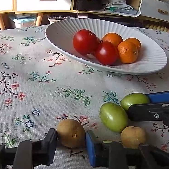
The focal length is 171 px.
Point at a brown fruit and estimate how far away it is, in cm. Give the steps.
Location: (71, 133)
Edge pixels: (70, 119), (70, 148)
Span in pixels = 148 - 119 = 29 px
Actual span ≈ 2.6 cm
Depth = focal length × actual span / span in pixels = 171 × 2.6 / 29 = 15.3 cm
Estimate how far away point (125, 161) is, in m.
0.078
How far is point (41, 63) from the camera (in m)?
0.266
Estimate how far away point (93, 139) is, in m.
0.118
